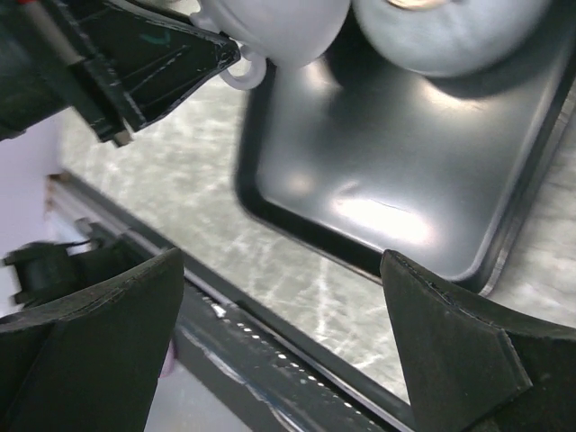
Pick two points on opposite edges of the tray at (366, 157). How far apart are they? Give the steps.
Physical size: about 23.7 cm
Edge pixels: (247, 111), (553, 150)
Size in pixels = sqrt((553 - 247)^2 + (150 - 111)^2) = 308 px
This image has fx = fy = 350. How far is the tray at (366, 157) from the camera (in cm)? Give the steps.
Distance from the camera = focal length * physical size / size in pixels = 350 * 23.7 / 308 = 26.9 cm
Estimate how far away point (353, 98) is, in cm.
28.4
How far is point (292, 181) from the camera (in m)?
0.331
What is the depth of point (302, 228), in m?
0.317
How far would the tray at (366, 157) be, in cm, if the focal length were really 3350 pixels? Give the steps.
Distance from the camera = focal length * physical size / size in pixels = 3350 * 23.7 / 308 = 257.8 cm
